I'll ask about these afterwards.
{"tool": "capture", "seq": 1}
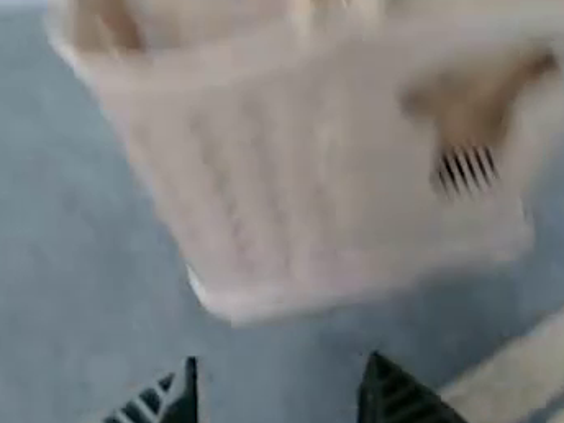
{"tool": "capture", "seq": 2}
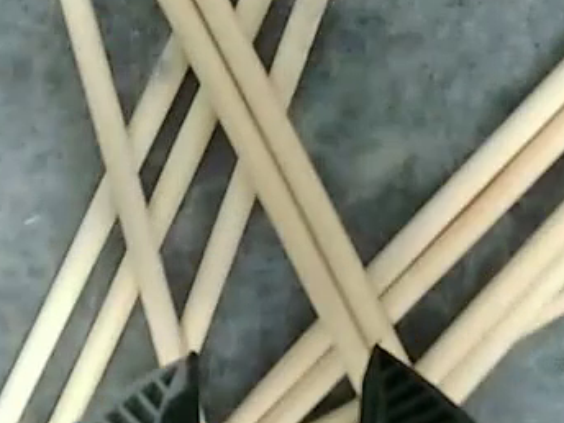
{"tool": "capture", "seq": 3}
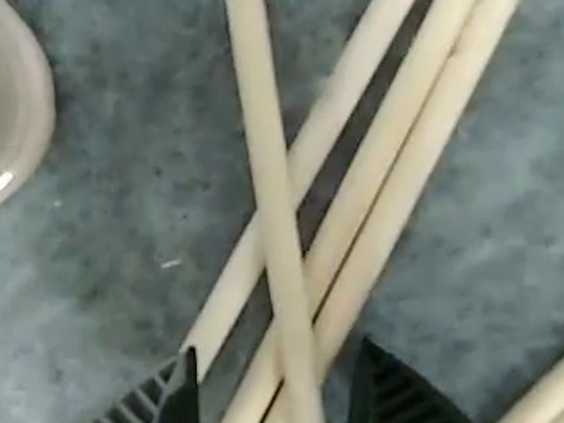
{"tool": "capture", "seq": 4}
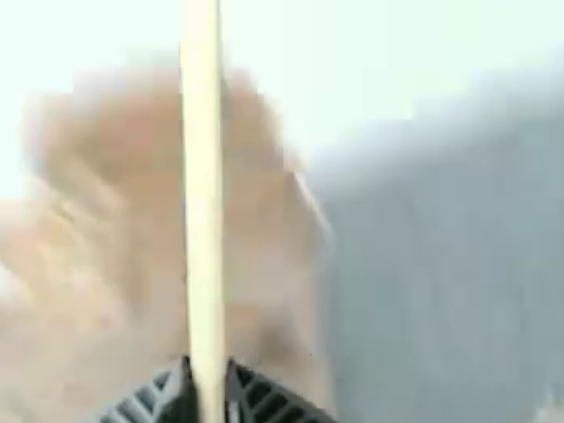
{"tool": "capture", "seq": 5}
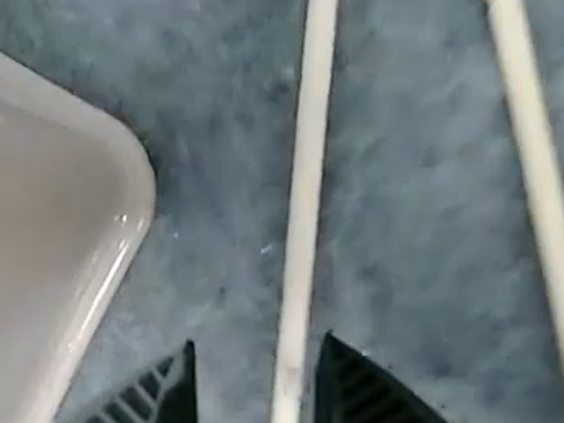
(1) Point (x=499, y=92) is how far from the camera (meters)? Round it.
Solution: I'd say 0.15 m.
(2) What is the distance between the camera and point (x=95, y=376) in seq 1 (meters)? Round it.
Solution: 0.27 m.
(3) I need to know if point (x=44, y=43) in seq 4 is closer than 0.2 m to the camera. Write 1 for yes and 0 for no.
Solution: 0
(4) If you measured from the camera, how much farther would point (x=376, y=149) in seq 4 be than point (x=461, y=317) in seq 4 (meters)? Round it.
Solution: About 0.09 m.
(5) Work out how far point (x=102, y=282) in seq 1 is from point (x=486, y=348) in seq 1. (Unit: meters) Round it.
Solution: Just about 0.14 m.
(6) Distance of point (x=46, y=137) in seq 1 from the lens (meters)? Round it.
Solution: Close to 0.32 m.
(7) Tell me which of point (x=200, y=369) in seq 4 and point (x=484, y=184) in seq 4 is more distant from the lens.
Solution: Point (x=484, y=184) in seq 4 lies farther out.
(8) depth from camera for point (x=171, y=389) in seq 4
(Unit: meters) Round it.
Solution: Roughly 0.11 m.
